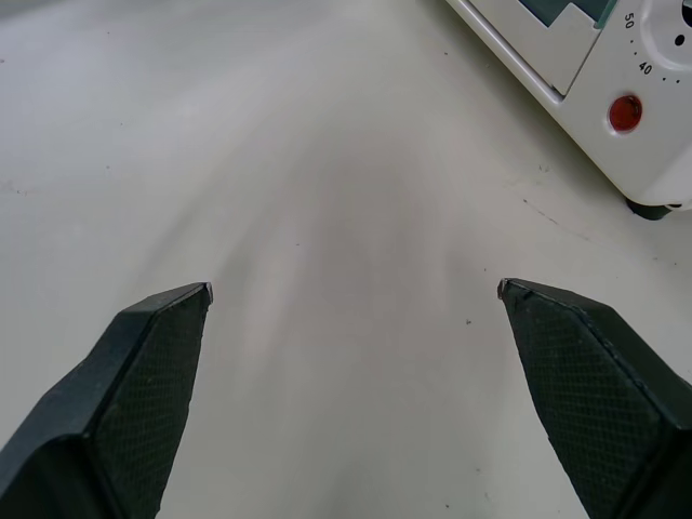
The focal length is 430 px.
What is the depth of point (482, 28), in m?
0.18
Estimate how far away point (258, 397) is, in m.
0.12
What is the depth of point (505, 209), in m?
0.17
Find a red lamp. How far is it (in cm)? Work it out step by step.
Location: (626, 111)
Opposite edges: (625, 95), (625, 132)
Span in the image = 132 - 95 = 37 px
True span: about 1.2 cm
Distance from the camera = focal length * true span / span in the image = 430 * 1.2 / 37 = 13.9 cm
